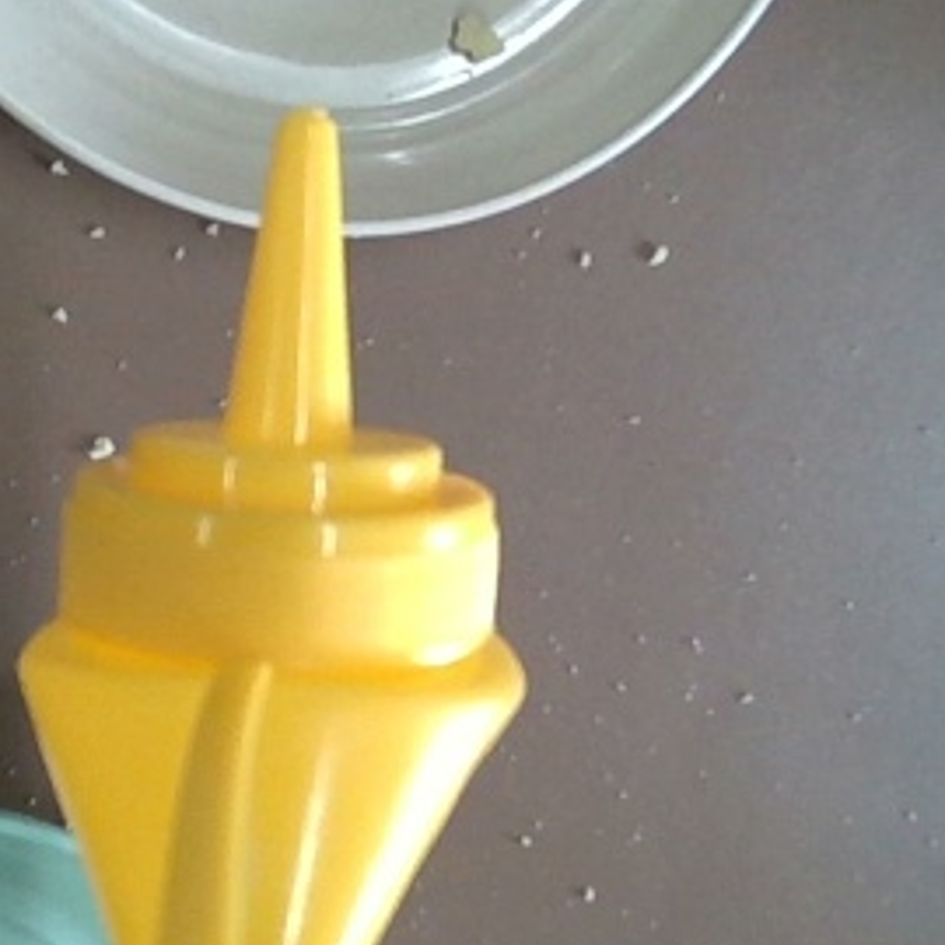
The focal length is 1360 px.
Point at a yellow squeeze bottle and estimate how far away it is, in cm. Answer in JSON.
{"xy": [274, 673], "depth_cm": 11.0}
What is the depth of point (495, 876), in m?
0.353
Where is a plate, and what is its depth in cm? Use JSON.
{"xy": [141, 15], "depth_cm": 25.4}
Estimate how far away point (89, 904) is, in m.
0.305
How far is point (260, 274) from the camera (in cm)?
13.2
